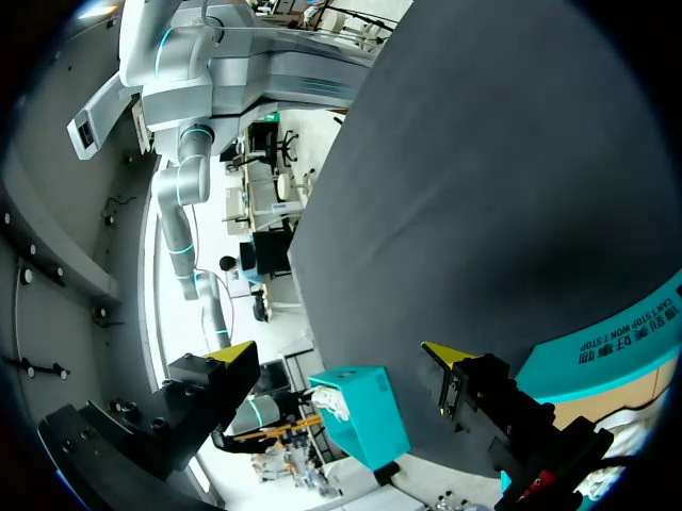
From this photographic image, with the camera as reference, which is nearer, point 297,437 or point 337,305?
point 337,305

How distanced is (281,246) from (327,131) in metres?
1.402

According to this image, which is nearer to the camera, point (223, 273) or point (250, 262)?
point (250, 262)

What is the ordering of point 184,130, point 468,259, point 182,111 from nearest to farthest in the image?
1. point 468,259
2. point 182,111
3. point 184,130

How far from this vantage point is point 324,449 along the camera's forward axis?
2.538m

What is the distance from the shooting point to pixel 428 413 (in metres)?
0.412

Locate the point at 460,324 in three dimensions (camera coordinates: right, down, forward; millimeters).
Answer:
(208, 108, 336)

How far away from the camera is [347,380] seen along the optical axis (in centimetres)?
54.2

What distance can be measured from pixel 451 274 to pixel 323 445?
3569 millimetres

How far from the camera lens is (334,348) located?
0.871 meters

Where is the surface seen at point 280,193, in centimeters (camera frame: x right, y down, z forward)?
(-72.7, -84.3, 264.6)

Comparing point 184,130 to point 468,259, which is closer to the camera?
point 468,259

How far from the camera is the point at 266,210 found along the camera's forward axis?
3773 millimetres

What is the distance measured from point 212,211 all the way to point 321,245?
352.6 cm

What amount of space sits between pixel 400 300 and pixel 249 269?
6.621 ft

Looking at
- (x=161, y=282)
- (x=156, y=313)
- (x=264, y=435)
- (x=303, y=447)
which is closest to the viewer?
(x=264, y=435)

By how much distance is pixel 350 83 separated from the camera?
66.4 cm

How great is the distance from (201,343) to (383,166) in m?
3.289

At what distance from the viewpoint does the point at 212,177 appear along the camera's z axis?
3729mm

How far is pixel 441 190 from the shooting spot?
33.6cm

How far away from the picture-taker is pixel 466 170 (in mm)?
285

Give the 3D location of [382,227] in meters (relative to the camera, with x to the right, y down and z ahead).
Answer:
(0.096, -0.076, 0.497)

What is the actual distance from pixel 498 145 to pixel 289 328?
3.386m
